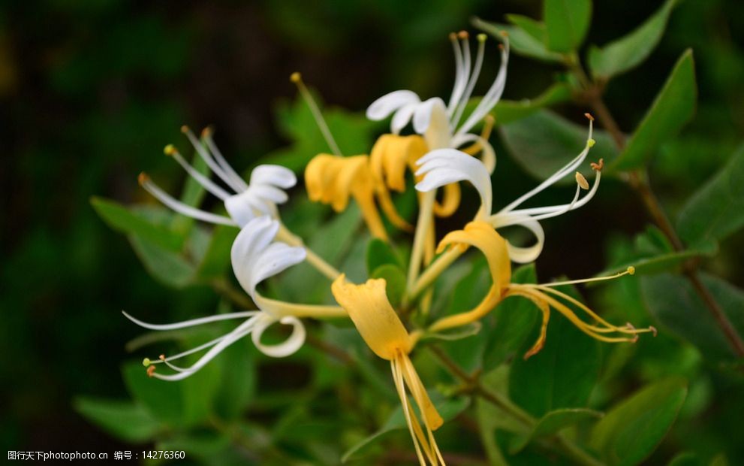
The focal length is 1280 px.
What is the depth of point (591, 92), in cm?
25.0
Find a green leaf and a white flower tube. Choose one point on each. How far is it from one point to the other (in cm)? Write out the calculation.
Green leaf: at (555, 368), depth ≈ 22.9 cm
White flower tube: at (507, 215), depth ≈ 22.1 cm
Gap in the image plane ≈ 2.9 cm
Depth gap = 22.9 − 22.1 = 0.8 cm
Total distance = √(gap in the image plane² + depth gap²) = √(2.9² + 0.8²) = 3.0 cm
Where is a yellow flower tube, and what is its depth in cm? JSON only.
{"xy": [528, 291], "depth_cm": 21.4}
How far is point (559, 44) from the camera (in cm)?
24.4
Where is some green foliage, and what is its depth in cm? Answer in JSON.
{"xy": [664, 116], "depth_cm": 22.7}
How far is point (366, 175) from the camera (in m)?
0.243
